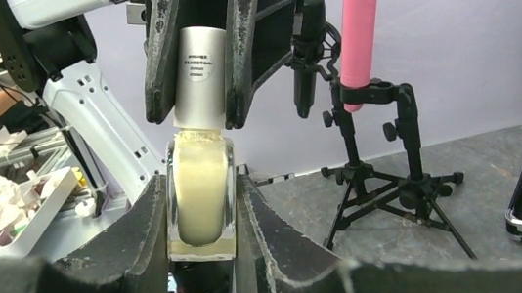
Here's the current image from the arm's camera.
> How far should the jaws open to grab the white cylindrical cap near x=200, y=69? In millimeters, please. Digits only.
14
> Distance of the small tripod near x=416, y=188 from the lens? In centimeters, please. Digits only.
49.7
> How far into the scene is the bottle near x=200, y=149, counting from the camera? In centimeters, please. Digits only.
12.0
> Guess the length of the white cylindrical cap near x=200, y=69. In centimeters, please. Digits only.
3.0
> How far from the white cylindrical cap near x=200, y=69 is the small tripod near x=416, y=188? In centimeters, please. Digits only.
45.6
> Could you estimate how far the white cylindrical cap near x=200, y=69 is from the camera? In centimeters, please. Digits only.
12.3
